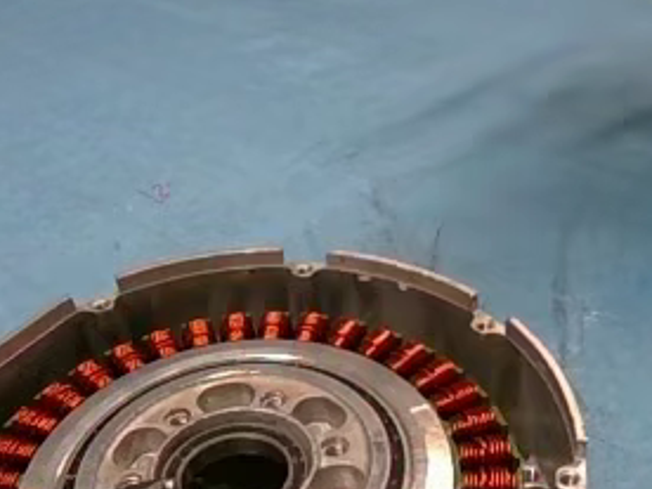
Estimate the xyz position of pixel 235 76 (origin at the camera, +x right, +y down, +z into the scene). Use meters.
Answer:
(-0.029, -0.054, 0.318)

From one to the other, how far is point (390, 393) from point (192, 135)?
0.551 feet

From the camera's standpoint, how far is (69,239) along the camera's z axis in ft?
0.759

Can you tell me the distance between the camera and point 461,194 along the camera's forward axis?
0.245 m

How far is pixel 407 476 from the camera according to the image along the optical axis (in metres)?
0.114

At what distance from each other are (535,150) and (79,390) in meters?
0.168

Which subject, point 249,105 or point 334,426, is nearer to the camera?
point 334,426

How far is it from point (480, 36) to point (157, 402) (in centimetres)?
25.1

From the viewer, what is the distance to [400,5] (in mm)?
379

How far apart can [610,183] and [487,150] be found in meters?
0.037

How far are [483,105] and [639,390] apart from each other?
0.463 feet

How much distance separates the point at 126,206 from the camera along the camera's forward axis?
0.244 meters

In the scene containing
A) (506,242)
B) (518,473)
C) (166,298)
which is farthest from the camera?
(506,242)

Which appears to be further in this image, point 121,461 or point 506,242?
point 506,242

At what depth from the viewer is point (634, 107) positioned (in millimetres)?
290

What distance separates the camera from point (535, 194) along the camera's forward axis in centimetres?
24.3

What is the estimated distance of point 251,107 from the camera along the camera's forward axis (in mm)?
297

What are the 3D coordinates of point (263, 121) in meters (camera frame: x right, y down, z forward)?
(-0.018, -0.036, 0.288)

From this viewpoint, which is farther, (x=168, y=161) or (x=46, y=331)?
(x=168, y=161)

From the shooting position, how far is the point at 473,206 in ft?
0.787

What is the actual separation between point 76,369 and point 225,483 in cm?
3.2

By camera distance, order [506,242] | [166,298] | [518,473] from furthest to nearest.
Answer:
[506,242] → [166,298] → [518,473]

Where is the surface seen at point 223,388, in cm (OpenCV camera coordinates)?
(-1.4, 2.0, 13.0)
